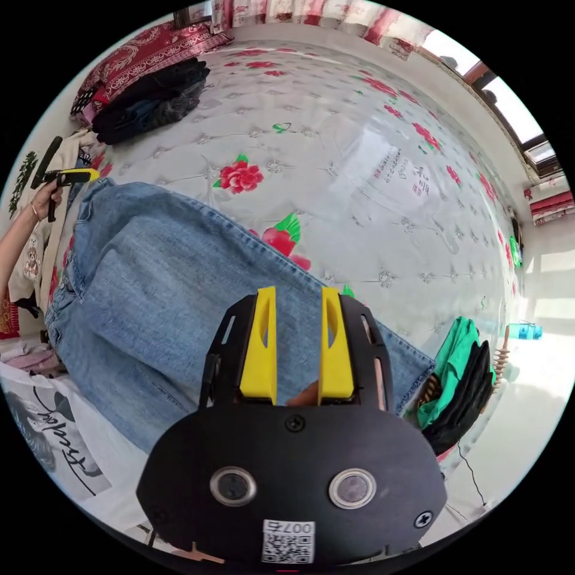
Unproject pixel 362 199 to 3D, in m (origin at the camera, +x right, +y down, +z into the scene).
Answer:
(0.157, -0.207, 0.316)

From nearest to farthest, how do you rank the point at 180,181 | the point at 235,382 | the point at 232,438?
the point at 232,438 → the point at 235,382 → the point at 180,181

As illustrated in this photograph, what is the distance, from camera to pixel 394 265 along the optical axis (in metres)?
0.33

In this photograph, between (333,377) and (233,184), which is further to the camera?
(233,184)

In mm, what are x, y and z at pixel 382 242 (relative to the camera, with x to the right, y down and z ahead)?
(195, -111, 318)

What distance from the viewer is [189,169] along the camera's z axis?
0.28m

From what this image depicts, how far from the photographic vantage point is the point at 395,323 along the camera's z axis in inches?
12.75

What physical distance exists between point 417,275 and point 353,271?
173 millimetres

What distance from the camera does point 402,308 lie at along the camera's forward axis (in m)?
0.33

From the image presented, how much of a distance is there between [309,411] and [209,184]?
398mm

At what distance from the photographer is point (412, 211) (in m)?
0.33

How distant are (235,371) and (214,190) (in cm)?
35.3

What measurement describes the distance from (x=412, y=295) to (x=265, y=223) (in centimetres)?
35.9

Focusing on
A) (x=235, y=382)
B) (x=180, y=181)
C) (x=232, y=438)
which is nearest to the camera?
(x=232, y=438)

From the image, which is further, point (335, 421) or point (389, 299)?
point (389, 299)

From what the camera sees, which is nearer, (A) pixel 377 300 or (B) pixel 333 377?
(B) pixel 333 377

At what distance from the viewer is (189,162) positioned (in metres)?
0.28

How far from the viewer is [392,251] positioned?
31.7 cm

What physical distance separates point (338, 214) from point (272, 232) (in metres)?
0.14

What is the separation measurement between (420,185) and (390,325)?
42.1cm

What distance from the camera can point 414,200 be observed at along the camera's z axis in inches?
13.20

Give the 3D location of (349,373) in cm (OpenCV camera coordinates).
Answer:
(2.5, 3.3, 6.4)

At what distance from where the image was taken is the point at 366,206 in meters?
0.32
